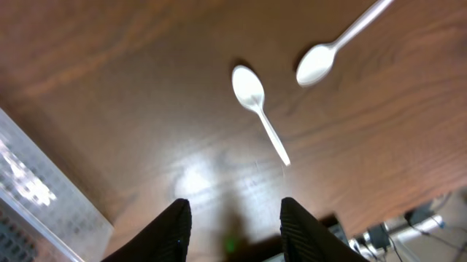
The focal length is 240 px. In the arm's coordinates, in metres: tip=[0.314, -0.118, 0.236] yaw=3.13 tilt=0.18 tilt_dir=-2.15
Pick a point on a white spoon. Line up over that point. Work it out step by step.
White spoon: at (249, 90)
Spot straight below the gripper: (215, 106)
Gap right in the image ≈ 0.046 m
Gap up in the image ≈ 0.023 m
Image right, in the arm's axes = (cos(yaw), sin(yaw)) = (cos(3.13), sin(3.13)) = (-1.000, 0.012)
Image up, in the arm's axes = (-sin(yaw), cos(yaw)) = (-0.012, -1.000)
Move = gap right × image right + gap up × image up = 0.046 × (-1.000, 0.012) + 0.023 × (-0.012, -1.000) = (-0.046, -0.022) m
Target = tip + move = (0.314, -0.118) + (-0.046, -0.022) = (0.268, -0.140) m
Length of the move = √((-0.046)² + (-0.022)²) = 0.051 m
Lined up to begin with (within 0.02 m)? 0.051 ≥ 0.02, so no
